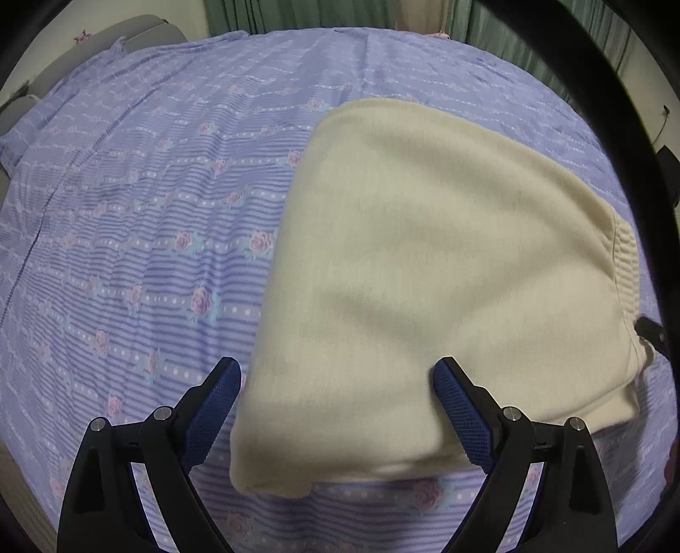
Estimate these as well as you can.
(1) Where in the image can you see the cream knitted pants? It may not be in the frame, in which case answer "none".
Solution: 447,272
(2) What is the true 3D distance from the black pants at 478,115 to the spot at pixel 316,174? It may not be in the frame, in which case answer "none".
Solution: none
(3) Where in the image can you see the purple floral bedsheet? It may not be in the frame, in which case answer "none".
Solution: 148,220
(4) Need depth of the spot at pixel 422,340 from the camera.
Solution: roughly 11.6 cm
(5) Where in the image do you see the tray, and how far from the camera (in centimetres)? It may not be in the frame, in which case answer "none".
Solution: none
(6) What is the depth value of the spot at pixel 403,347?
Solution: roughly 11.4 cm
